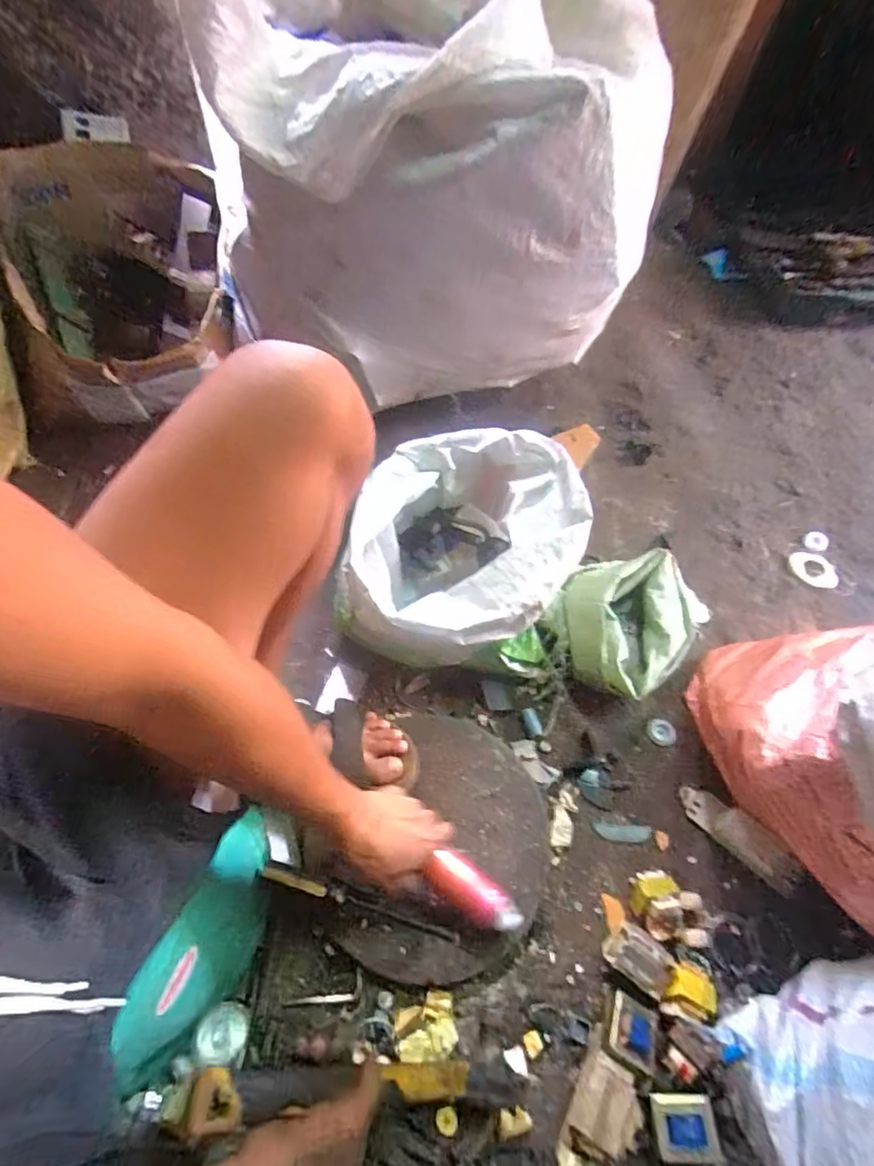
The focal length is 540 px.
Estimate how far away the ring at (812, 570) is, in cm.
84.0
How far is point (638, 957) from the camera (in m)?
0.526
